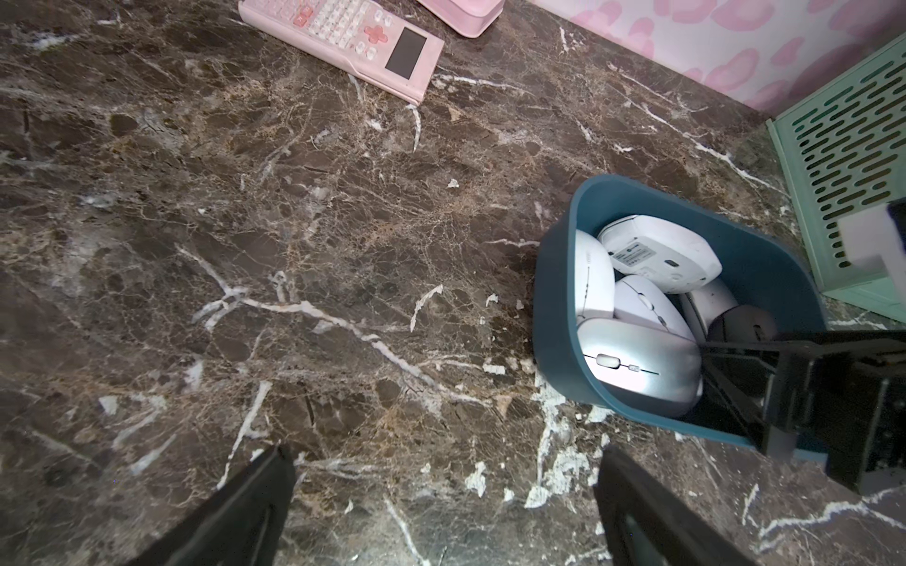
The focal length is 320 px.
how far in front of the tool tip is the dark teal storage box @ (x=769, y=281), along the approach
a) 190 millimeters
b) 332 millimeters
a
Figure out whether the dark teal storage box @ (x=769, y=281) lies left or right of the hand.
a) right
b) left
a
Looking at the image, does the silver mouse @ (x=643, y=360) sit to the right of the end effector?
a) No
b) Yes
b
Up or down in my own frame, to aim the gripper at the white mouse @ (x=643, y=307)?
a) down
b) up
a
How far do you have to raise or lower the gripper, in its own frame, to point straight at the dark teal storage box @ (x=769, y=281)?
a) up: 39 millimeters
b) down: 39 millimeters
b
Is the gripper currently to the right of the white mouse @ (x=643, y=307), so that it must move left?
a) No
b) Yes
a
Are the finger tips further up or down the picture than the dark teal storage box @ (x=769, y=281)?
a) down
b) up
a
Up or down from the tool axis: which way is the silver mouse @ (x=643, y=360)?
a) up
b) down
b
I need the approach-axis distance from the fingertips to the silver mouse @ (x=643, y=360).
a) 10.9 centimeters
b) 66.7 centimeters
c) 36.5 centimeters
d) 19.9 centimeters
a
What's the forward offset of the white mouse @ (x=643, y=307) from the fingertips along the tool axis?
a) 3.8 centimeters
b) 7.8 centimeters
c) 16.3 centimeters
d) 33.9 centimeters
c
